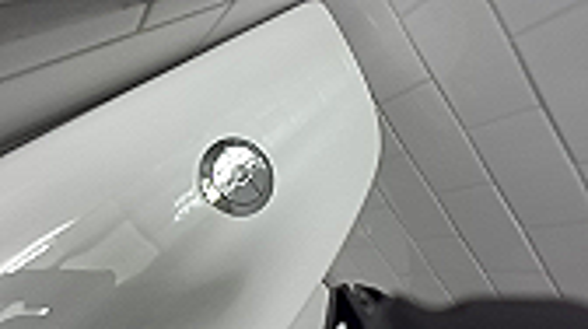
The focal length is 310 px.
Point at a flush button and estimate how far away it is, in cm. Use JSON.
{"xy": [232, 176], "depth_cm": 22.6}
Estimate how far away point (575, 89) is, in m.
0.293
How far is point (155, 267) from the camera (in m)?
0.185
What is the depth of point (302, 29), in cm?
31.4
